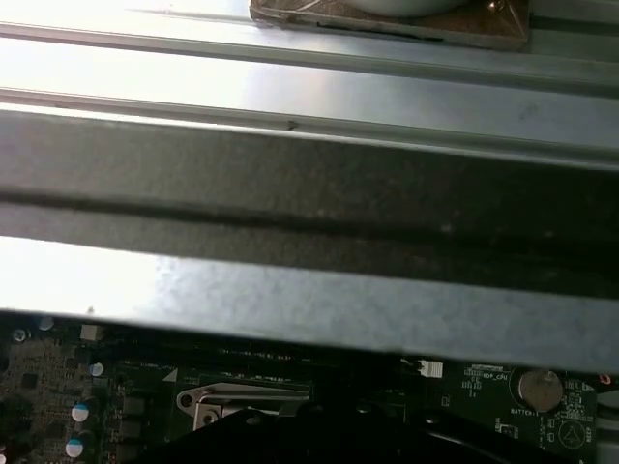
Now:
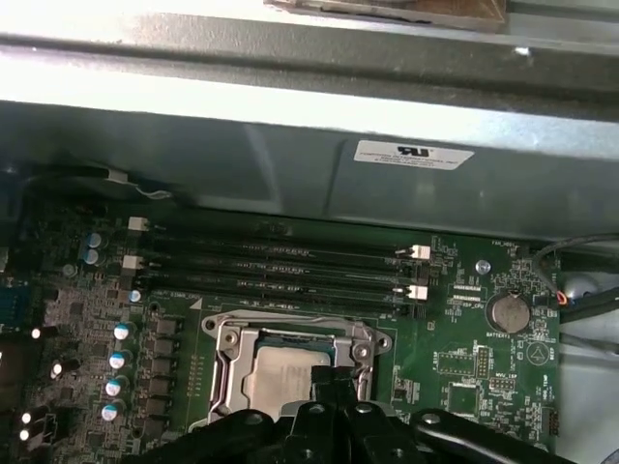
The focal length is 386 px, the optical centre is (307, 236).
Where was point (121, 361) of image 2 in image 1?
[80, 447]
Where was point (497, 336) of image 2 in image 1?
[524, 414]
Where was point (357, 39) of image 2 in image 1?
[371, 165]
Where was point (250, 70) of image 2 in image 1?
[170, 221]
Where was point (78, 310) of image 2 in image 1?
[32, 383]
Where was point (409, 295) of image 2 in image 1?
[421, 371]
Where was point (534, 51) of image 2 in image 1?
moved
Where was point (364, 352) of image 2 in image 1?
hidden
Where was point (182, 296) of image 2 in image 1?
[154, 366]
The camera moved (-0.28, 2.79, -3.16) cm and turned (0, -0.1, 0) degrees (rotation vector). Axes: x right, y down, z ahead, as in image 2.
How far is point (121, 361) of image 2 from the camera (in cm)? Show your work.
Same point in image 1: (80, 447)
Lens distortion: small
Corrected for the turn = (80, 447) rotated by (0, 0.1, 0) degrees = (81, 447)
Parallax in y = 447 - 361 = 86 px
Pixels from centre = 447 - 236 = 211 px
Depth = (focal length × move down - pixels from centre × move ahead) / parallax = (386 × 2.79 - 211 × (-3.16)) / 86 = (1076.94 - (-666.76)) / 86 = 1743.7 / 86 = 20.3 cm
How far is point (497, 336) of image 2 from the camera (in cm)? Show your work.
Same point in image 1: (524, 414)
Lens distortion: small
Corrected for the turn = (524, 414) rotated by (0, 0.1, 0) degrees = (525, 414)
Parallax in y = 414 - 336 = 78 px
Pixels from centre = 414 - 236 = 178 px
Depth = (focal length × move down - pixels from centre × move ahead) / parallax = (386 × 2.79 - 178 × (-3.16)) / 78 = (1076.94 - (-562.48)) / 78 = 1639.42 / 78 = 21.0 cm
